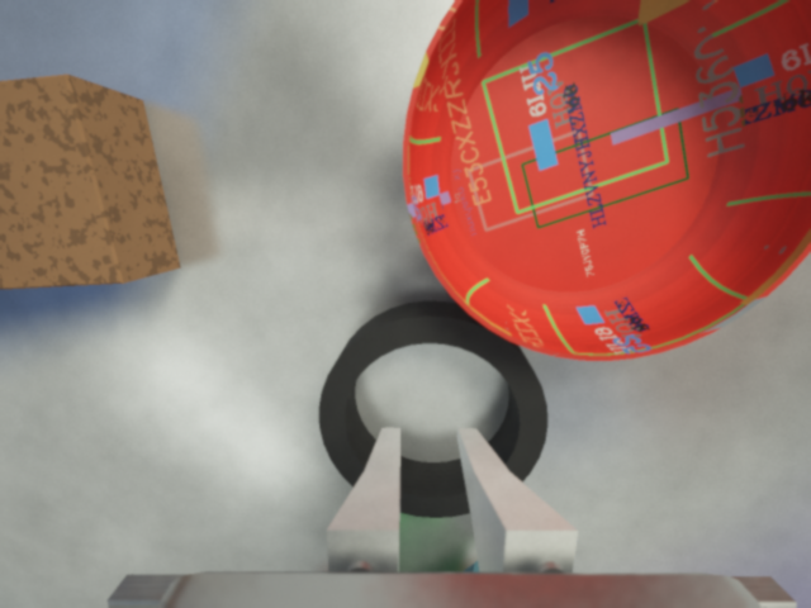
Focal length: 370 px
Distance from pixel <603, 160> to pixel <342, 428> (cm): 15.4 cm
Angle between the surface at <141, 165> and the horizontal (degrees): 90°
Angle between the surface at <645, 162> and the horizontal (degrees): 0°
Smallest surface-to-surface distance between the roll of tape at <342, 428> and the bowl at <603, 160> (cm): 0.7 cm
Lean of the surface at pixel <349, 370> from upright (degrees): 90°
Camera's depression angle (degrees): 74°
